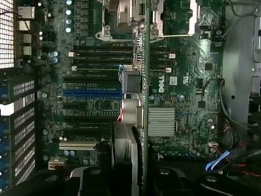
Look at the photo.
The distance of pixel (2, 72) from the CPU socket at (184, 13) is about 27 centimeters.
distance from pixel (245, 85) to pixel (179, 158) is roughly 16 centimeters
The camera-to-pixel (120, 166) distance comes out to 12 centimeters.
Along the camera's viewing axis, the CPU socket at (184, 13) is 40 centimeters out.
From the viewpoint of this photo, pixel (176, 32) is 40 centimeters away.
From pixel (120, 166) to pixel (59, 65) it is 30 centimeters.
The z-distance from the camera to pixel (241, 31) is 42 centimeters.
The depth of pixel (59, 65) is 40 centimeters.
